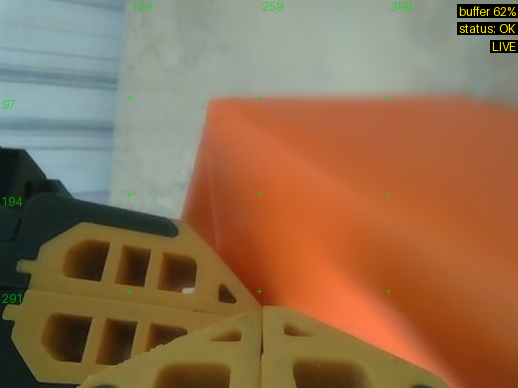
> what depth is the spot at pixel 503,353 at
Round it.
I'd estimate 8 cm.
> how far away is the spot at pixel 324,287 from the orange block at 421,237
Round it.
Best guess: 3 cm.
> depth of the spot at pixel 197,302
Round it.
I'd estimate 13 cm.
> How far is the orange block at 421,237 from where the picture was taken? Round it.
Maybe 10 cm.
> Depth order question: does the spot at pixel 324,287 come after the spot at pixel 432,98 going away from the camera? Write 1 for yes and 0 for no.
0
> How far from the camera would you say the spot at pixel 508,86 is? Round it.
The spot at pixel 508,86 sits about 22 cm away.
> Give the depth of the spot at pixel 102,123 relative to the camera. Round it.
The depth is 71 cm.
